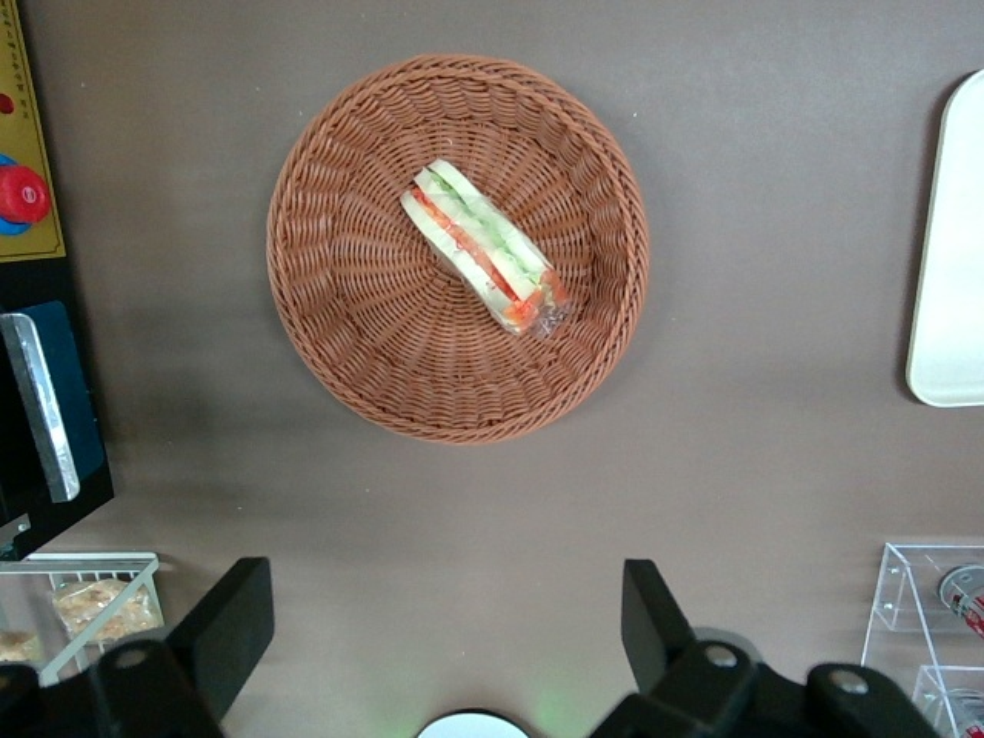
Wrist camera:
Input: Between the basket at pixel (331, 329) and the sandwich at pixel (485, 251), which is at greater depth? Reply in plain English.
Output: The basket is the farther one.
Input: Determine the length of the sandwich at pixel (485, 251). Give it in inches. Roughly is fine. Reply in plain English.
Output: close to 6 inches
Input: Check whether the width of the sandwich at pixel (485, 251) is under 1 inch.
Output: No
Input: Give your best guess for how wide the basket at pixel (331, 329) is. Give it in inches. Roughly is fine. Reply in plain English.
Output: It measures about 12 inches.
